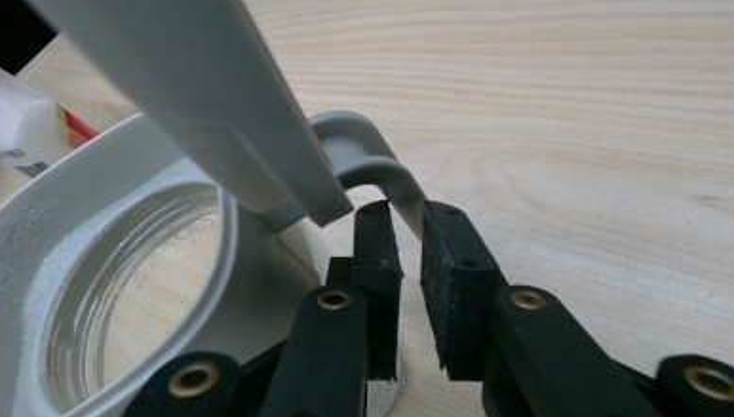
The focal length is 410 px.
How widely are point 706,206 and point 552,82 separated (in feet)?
0.28

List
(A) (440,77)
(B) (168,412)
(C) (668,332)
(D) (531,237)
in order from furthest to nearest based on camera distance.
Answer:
(A) (440,77), (D) (531,237), (C) (668,332), (B) (168,412)

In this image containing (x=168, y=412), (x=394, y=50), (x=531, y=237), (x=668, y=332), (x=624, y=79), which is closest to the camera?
(x=168, y=412)

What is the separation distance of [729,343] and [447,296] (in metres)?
0.11

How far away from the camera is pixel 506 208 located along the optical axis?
0.567 feet

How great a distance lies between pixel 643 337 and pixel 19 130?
0.29 meters

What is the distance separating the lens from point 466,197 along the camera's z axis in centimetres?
18.3

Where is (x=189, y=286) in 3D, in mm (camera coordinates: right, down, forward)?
(-92, 40, 214)

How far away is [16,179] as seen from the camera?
34.4 centimetres

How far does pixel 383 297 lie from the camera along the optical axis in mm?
78

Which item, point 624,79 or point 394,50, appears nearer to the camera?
point 624,79

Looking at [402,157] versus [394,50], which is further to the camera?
[394,50]

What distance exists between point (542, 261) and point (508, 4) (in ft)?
0.53

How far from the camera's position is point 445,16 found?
0.25m

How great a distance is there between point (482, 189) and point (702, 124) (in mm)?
88

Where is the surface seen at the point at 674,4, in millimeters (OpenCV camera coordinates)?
(148, -98, 197)

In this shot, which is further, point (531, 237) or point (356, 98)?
point (356, 98)

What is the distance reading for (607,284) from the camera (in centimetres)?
14.4

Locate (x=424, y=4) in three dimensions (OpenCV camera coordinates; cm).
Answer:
(3.8, -13.3, 26.8)

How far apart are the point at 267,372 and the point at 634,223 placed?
0.476ft

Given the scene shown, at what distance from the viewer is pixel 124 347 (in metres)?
0.21

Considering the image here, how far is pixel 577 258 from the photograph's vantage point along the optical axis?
0.15 meters

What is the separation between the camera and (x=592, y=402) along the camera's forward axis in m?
0.05
